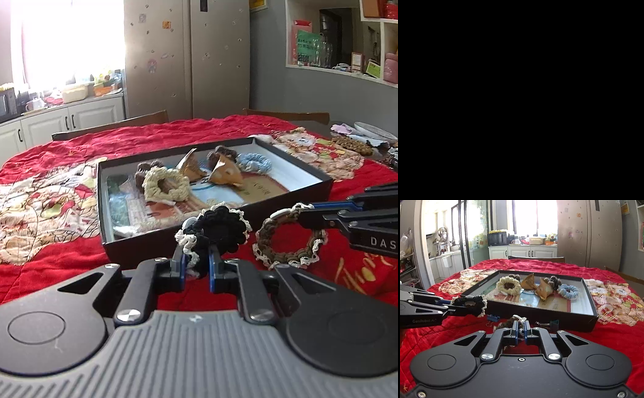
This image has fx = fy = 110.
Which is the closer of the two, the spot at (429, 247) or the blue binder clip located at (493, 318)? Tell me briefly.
Closer: the blue binder clip located at (493, 318)
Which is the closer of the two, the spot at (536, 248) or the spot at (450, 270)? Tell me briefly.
Closer: the spot at (536, 248)
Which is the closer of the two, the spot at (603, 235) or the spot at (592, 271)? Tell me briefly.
Closer: the spot at (592, 271)
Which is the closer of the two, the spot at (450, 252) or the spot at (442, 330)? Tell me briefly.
Closer: the spot at (442, 330)
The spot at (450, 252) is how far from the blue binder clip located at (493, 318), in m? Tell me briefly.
The distance is about 3.17 m.
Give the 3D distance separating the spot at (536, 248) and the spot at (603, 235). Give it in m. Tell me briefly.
~1.12 m
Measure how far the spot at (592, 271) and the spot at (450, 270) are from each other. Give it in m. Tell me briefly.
It comes to 3.20 m.
